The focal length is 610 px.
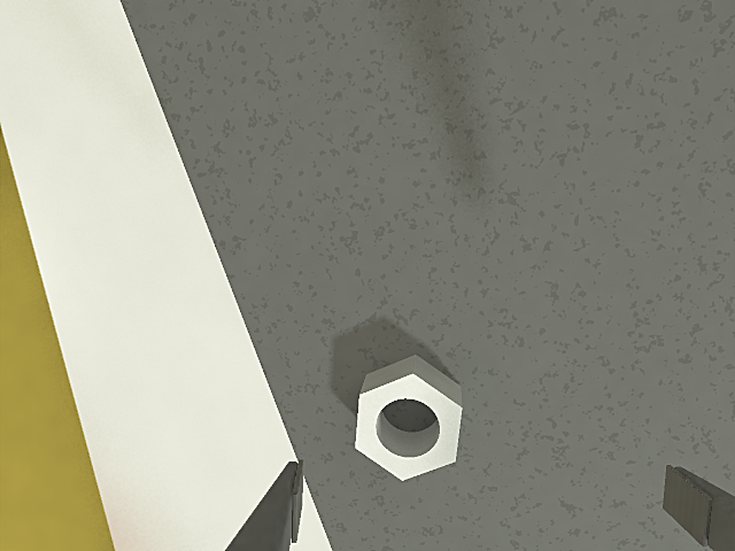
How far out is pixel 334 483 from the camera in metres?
0.261

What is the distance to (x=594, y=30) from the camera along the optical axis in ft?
0.685

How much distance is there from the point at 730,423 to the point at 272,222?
194mm

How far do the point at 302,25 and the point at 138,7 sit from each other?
0.063m

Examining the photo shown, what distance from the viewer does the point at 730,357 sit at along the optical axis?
22.8cm

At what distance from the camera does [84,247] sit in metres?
0.253

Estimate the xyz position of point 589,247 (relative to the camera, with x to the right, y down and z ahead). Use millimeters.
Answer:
(83, -10, 225)

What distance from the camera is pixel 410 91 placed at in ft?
0.725

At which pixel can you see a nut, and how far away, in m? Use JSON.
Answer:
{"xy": [400, 443], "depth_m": 0.241}

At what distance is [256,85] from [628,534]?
0.233 metres

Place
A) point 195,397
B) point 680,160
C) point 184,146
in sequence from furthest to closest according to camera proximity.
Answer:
point 195,397
point 184,146
point 680,160

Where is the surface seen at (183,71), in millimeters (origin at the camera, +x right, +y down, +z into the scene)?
(-70, -77, 230)

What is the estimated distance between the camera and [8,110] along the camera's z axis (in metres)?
0.243

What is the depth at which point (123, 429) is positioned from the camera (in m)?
0.270

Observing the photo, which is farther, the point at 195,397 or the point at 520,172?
the point at 195,397

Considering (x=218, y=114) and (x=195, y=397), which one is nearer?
(x=218, y=114)

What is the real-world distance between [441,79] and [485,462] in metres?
0.152

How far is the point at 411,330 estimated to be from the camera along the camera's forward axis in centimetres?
24.1
